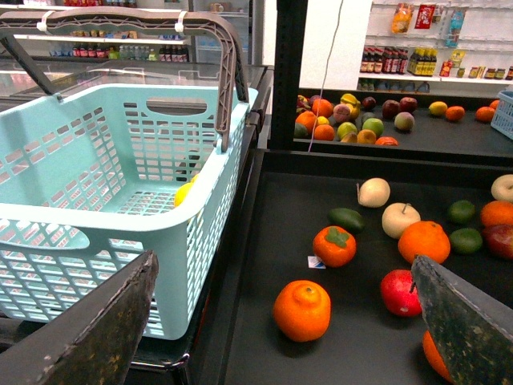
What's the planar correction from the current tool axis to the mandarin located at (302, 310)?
It's 6.2 cm to the right and 32.0 cm down.
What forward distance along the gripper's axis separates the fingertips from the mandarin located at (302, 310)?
Around 25.3 cm forward.
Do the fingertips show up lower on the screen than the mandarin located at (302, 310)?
No.
